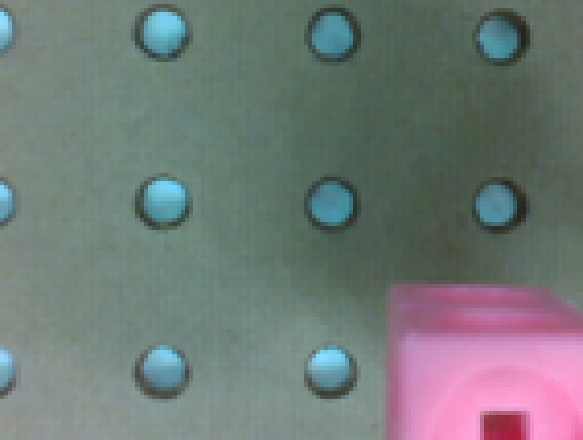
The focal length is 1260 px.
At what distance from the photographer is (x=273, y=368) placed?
187 mm

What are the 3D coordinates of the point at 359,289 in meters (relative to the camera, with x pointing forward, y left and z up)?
(0.186, -0.010, -0.010)

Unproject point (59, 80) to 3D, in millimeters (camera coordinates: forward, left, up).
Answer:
(183, 33, 20)

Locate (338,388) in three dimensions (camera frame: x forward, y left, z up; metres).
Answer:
(0.189, -0.007, -0.025)

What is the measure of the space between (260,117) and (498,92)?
3.5 cm

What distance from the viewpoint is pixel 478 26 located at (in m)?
0.183

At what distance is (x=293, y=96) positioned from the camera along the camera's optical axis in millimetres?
183

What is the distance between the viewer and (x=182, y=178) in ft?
0.604

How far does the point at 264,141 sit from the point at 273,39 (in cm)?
1.5

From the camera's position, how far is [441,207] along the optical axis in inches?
7.27

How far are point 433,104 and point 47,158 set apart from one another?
2.22 inches

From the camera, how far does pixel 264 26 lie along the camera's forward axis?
182mm

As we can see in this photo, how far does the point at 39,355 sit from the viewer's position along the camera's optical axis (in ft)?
0.611

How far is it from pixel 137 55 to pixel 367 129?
0.035 meters

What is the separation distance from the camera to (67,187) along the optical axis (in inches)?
7.25

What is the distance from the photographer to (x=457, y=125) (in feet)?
0.602

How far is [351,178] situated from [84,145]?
0.128ft
